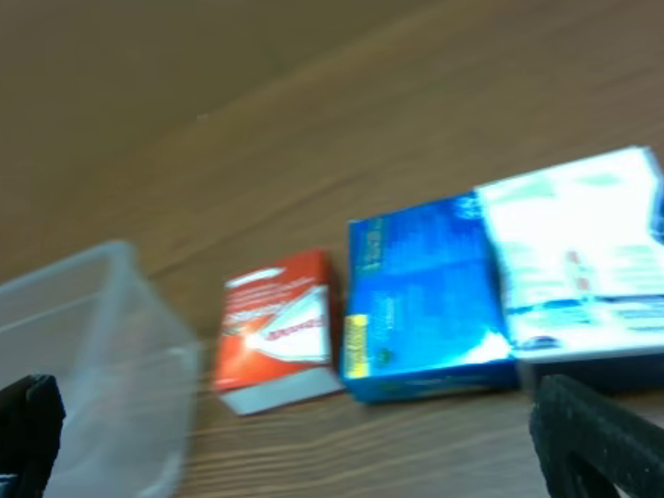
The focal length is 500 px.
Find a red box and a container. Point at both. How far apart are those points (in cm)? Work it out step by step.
Red box: at (275, 370), depth ≈ 25.9 cm
Container: at (75, 323), depth ≈ 35.9 cm
Gap in the image plane ≈ 14.8 cm
Depth gap = 35.9 - 25.9 = 10.0 cm
Straight-line distance = √(gap in the image plane² + depth gap²) = √(14.8² + 10.0²) = 17.9 cm
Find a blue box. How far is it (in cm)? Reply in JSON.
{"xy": [428, 347], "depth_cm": 22.7}
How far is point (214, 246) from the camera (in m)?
0.42
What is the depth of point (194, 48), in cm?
59.8
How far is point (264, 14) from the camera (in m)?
0.57
